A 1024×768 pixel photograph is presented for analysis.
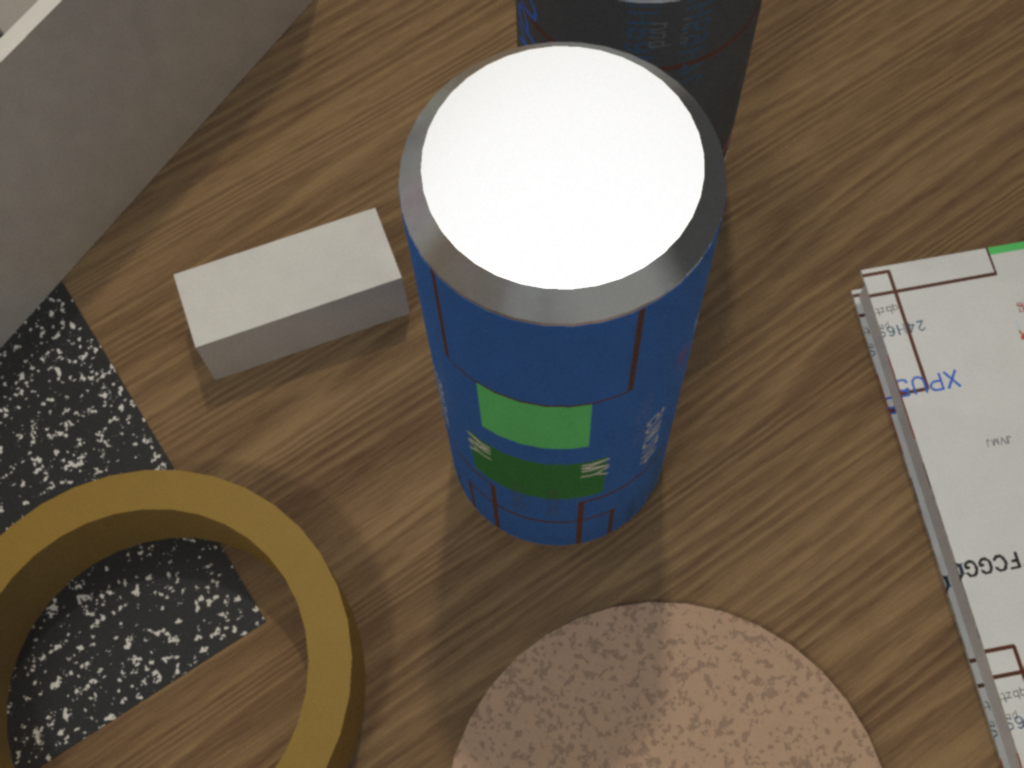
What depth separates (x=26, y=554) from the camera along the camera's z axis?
29.7 cm

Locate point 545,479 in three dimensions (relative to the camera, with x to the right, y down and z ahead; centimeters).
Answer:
(0.7, 2.0, 26.9)

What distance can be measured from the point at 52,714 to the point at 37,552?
0.041 metres

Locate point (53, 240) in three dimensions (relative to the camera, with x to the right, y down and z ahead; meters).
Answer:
(-0.120, -0.038, 0.339)

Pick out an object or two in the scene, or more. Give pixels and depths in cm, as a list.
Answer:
- can (561, 276): 19.8 cm

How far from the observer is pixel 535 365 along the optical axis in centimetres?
21.5

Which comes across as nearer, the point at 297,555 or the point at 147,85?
the point at 297,555

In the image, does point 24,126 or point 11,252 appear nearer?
point 24,126

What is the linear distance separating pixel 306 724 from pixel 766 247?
0.173m

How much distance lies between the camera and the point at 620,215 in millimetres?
202

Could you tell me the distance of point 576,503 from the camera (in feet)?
0.933

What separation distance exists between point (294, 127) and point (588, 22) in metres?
0.125

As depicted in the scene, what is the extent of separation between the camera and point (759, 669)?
11.92 inches

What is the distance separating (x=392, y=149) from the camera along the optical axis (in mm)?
366

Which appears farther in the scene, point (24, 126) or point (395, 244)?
point (395, 244)

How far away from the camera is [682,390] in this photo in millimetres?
335

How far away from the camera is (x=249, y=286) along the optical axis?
0.327 m

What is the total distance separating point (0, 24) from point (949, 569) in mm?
305
